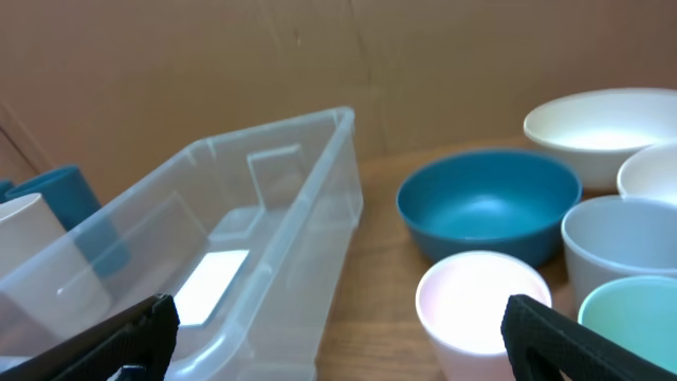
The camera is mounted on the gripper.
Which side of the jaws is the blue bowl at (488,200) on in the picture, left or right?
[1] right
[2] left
[1] right
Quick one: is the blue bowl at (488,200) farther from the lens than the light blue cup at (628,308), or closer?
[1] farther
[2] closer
[1] farther
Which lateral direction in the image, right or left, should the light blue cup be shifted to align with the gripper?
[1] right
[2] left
[2] left
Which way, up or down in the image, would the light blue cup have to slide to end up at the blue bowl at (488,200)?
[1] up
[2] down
[1] up
